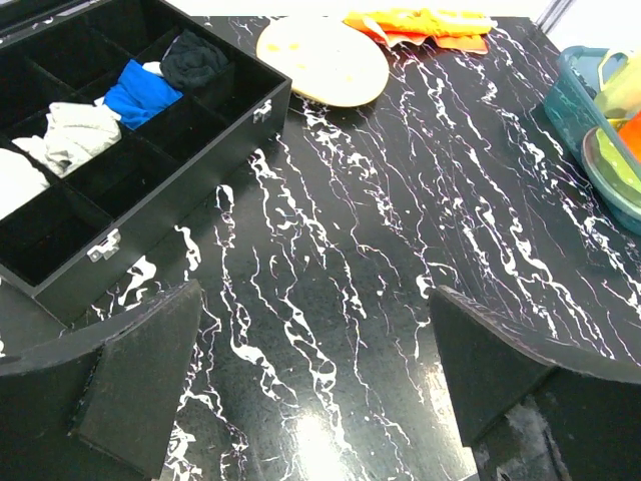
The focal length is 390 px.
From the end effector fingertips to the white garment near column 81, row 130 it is 14 in.
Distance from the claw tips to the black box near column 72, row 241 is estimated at 13 in.
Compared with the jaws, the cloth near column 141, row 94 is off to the left.
